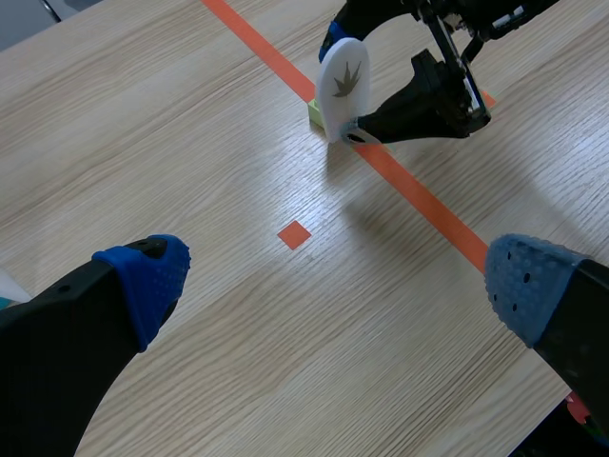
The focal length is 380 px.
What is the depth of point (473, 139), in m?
0.330
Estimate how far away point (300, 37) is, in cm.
39.6
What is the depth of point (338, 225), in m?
0.307
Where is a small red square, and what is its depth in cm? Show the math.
Pixel: (295, 233)
Endpoints: (287, 226), (302, 243)
Span in pixels = sqrt((302 - 287)**2 + (243 - 226)**2) = 23 px
True span ~ 1.9 cm
Distance from the camera = focal length * true span / span in pixels = 380 * 1.9 / 23 = 31.4 cm
